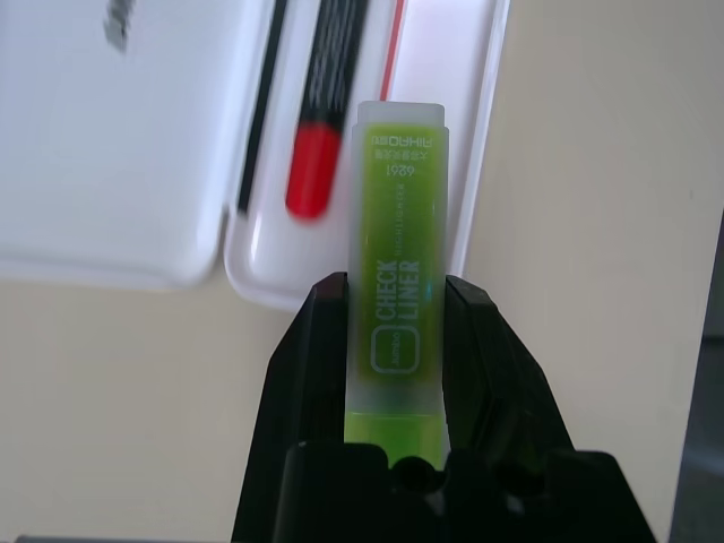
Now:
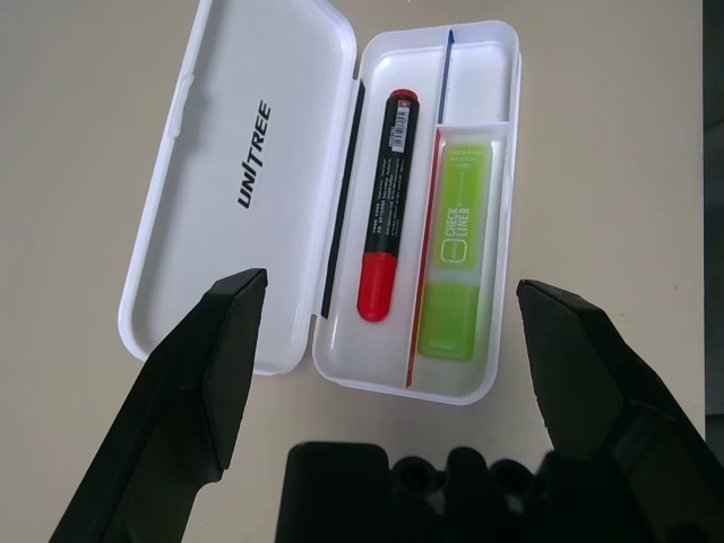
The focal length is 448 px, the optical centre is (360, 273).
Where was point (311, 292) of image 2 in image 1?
[226, 181]
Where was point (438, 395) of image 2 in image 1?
hidden
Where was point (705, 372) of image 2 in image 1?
[704, 304]
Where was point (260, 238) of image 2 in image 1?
[147, 99]
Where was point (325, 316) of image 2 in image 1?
[242, 214]
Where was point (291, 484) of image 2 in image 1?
on the gripper
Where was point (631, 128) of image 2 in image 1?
out of view
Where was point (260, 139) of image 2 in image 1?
out of view
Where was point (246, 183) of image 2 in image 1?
[117, 14]
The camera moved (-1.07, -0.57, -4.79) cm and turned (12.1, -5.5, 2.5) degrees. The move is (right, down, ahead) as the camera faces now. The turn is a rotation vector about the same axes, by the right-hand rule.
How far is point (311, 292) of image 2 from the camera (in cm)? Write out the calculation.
Same point in image 1: (226, 181)
Lens distortion: small
With the camera's turn undone = (226, 181) rotated by (-12.1, 5.5, -2.5) degrees = (272, 283)
Parallax in x = 272 - 311 = -39 px
Pixels from centre = 272 - 360 = -88 px
Depth = (focal length * move right - pixels from centre * move ahead) / parallax = (448 * (-1.07) - (-88) * (-4.79)) / (-39) = (-479.36 - 421.52) / (-39) = -900.88 / (-39) = 23.1 cm
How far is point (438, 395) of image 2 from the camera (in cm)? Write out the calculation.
Same point in image 1: hidden, so can't triangulate
Depth by eye ~ 20.1 cm
